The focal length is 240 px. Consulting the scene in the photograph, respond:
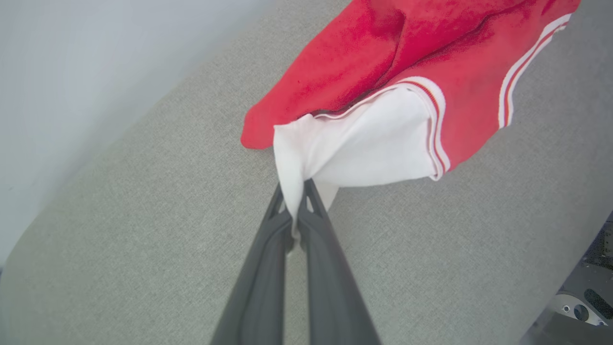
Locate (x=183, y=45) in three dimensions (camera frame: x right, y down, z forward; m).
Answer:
(-0.255, -0.245, 0.474)

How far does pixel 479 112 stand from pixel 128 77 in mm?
567

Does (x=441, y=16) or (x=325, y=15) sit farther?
(x=325, y=15)

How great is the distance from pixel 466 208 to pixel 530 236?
0.250 feet

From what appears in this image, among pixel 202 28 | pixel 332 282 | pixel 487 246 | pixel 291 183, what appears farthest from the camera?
pixel 202 28

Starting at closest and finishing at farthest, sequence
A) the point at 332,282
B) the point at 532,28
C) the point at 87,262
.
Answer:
the point at 332,282 → the point at 532,28 → the point at 87,262

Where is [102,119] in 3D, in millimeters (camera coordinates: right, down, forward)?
(-421, -93, 467)

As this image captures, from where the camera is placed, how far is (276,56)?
332 mm

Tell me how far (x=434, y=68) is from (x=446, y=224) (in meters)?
0.164

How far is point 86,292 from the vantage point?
268mm

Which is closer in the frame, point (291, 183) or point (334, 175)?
point (291, 183)

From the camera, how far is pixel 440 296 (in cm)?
22.8

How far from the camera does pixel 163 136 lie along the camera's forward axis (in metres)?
0.322

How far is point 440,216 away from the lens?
0.243 m

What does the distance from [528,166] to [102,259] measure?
0.514 metres

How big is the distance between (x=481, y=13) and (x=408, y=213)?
18.6 cm

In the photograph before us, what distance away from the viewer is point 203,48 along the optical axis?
50.7cm

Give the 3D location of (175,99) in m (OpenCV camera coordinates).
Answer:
(-0.196, -0.096, 0.345)

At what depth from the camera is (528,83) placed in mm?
273

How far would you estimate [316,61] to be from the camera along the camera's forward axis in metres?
0.220

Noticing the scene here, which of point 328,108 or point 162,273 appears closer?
point 328,108

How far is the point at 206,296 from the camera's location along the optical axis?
0.244 m

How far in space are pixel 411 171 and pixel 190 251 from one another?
0.246m
